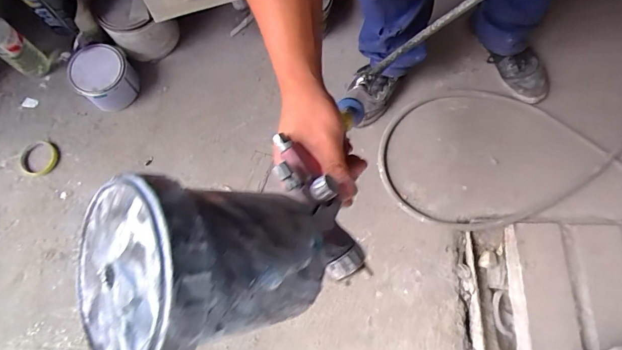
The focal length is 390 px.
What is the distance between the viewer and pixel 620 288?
84.0cm

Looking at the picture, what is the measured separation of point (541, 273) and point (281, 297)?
31.13 inches

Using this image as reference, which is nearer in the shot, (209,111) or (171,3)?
(171,3)

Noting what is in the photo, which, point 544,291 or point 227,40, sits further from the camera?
point 227,40

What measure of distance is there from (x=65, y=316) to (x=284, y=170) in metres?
0.774

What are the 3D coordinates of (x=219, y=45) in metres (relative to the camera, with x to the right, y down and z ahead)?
(-0.240, -0.339, 1.009)

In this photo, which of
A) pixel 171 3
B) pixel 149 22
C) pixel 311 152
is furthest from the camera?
pixel 149 22

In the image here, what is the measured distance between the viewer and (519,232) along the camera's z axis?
85.4cm

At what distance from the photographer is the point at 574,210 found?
86.3 cm

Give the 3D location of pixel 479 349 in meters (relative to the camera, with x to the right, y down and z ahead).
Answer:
(0.338, 0.353, 0.812)

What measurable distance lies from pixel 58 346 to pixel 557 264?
1051 mm

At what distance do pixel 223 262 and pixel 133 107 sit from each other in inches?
35.52

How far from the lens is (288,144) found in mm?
343

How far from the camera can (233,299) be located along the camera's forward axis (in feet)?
0.629

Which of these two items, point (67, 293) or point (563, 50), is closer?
point (67, 293)

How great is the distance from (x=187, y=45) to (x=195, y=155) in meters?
0.327

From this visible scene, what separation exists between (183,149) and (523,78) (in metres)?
0.821

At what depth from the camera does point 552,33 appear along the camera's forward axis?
3.478 feet

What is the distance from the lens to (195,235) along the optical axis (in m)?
0.171

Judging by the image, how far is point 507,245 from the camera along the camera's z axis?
871mm

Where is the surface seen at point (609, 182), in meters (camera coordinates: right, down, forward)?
(0.645, 0.015, 0.876)

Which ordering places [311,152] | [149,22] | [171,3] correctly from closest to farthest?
[311,152] < [171,3] < [149,22]

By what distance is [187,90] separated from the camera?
97.6 cm
